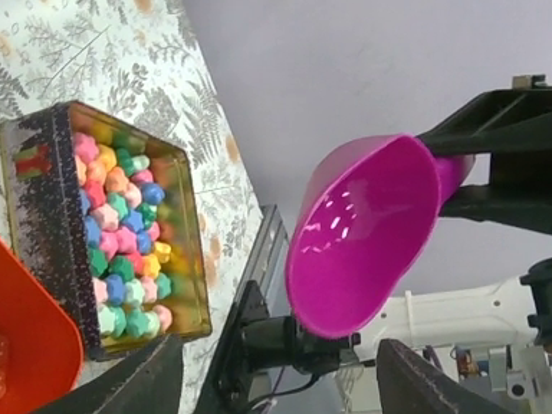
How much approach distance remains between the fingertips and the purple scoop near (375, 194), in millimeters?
~106 mm
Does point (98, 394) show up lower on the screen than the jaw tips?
yes
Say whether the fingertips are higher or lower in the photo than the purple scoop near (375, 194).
lower
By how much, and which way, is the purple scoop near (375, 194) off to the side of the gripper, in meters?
0.041 m to the right
